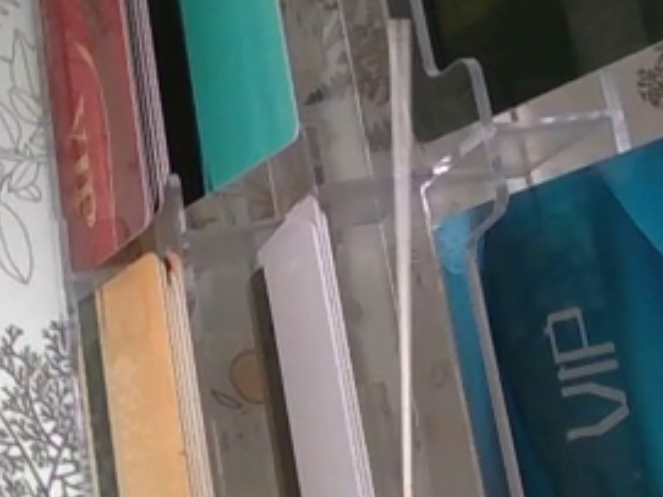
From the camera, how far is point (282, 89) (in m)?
0.174

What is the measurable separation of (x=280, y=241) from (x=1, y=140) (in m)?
0.091

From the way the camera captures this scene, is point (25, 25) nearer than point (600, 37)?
No

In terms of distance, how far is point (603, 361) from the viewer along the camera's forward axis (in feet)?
0.486

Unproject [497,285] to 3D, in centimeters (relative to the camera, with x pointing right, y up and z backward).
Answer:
(2.9, -0.6, -16.3)

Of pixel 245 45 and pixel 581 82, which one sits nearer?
pixel 581 82

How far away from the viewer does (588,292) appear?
150mm

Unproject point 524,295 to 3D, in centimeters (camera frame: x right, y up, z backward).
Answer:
(3.2, -0.8, -15.9)

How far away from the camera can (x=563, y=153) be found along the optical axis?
0.162 m

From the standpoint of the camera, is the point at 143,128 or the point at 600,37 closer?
the point at 600,37

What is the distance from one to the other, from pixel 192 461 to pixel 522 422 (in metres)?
0.060

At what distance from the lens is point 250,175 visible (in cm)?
18.5

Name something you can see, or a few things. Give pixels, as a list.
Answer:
- clear rack (539,143)

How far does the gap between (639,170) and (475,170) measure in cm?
3.1

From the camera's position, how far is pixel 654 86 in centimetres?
26.0

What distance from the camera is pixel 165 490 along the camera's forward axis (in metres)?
0.184

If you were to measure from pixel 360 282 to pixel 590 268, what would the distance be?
1.58 inches

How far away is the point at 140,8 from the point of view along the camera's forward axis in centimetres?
19.3
